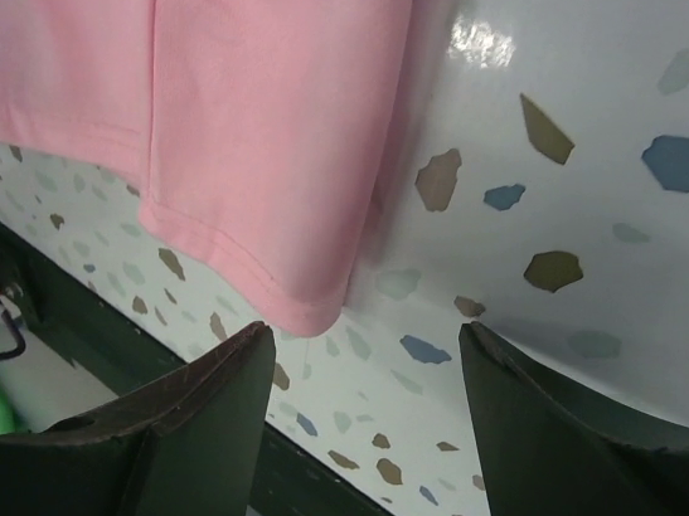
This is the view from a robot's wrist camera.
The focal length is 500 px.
How much distance separates the camera from the point at (92, 281), in cm? Leave out the unit.

32.9

Which is the closer of the two, the point at (640, 424) or the point at (515, 19)?

point at (640, 424)

I'm trying to tell which is farther from the camera, the point at (130, 212) or the point at (362, 341).

point at (130, 212)

If I'm looking through this camera, how far away is the point at (279, 157), in cm? Leave out the unit.

15.1

how far away is the point at (626, 300) from the camera in this shot
(Unit: cm) Leave out the unit.

12.2

Please determine how far apart the point at (92, 281) and the point at (130, 212) are. (Unit: cm) Leave out the unit.

10.4

